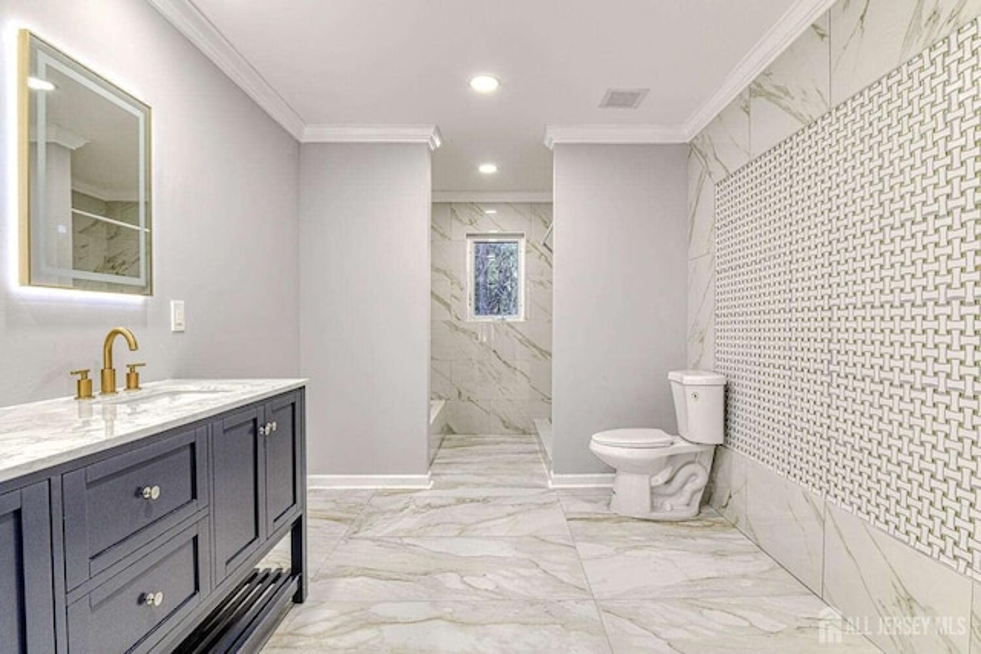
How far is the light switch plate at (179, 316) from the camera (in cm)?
216.4
